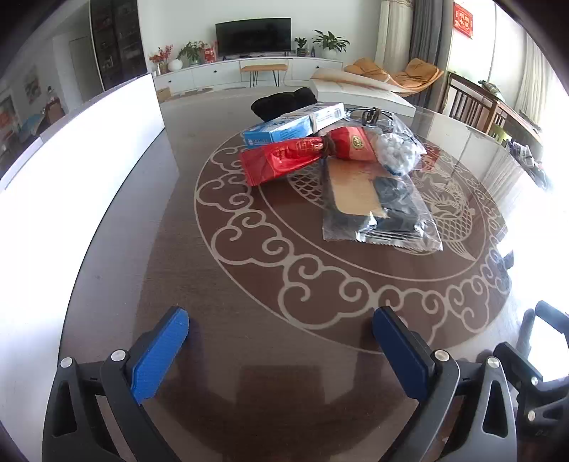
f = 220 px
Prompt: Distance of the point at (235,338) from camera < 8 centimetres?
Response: no

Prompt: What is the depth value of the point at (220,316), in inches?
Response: It's roughly 4.5 inches from the lens.

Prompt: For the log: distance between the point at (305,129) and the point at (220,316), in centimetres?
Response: Around 18.6 centimetres.

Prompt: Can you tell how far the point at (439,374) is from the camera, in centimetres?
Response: I'd say 5.1 centimetres.

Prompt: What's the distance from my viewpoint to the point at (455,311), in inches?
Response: Around 4.2 inches.

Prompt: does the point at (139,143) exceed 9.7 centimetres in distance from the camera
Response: yes

